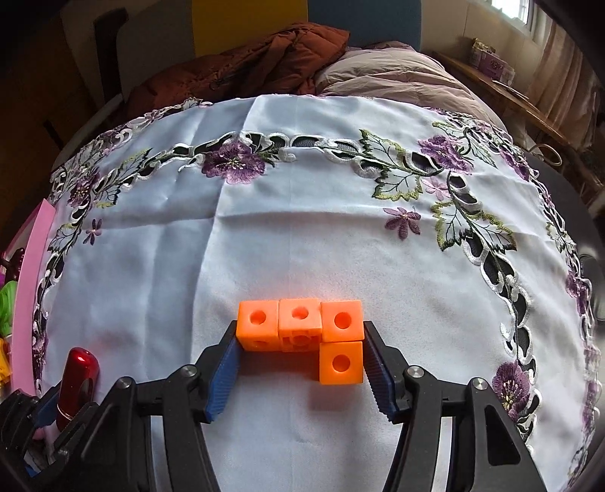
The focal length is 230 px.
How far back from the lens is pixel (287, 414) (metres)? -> 0.101 metres.
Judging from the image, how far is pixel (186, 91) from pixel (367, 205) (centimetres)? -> 50.6 centimetres.
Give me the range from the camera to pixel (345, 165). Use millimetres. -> 176 millimetres.
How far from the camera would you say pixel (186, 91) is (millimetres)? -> 366 millimetres.
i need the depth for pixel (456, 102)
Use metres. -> 0.269 metres.
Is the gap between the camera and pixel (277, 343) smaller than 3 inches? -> No.
